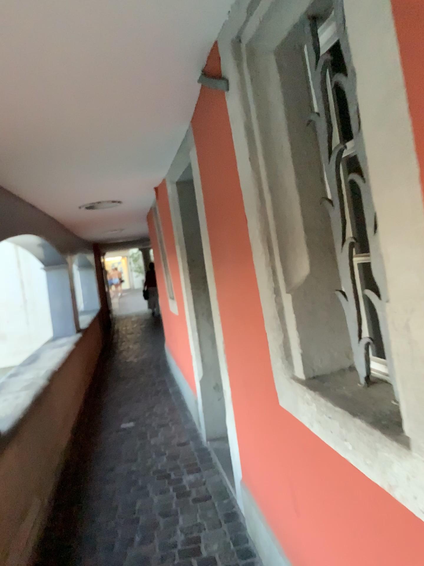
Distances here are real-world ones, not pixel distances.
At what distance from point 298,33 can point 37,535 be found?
2566 mm

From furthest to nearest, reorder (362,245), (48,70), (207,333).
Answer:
(207,333) > (48,70) > (362,245)

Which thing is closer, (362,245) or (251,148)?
(362,245)

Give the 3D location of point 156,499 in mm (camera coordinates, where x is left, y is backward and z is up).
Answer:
(309, -2711, -1271)

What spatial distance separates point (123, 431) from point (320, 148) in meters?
3.22

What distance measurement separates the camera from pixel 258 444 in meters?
1.89

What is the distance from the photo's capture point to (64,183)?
3.18m

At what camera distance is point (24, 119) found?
1869mm

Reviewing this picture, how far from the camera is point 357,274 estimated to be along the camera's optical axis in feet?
3.76

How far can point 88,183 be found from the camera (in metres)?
3.30

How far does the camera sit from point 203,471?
3.01 meters

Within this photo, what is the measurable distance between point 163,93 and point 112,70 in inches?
12.3

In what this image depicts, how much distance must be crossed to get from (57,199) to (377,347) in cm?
322

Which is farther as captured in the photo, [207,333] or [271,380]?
[207,333]

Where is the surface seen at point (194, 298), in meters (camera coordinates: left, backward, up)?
(0.12, -3.48, -0.16)

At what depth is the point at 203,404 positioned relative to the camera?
359 centimetres

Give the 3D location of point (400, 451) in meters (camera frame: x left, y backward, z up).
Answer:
(-0.34, -0.85, -0.31)

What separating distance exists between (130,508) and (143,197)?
258cm

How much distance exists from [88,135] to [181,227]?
50.1 inches

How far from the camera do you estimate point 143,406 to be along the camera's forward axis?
4.39m

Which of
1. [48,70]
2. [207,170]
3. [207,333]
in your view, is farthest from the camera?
[207,333]

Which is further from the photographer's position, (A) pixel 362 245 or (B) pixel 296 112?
(B) pixel 296 112

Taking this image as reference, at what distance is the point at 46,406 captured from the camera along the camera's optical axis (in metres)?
3.11
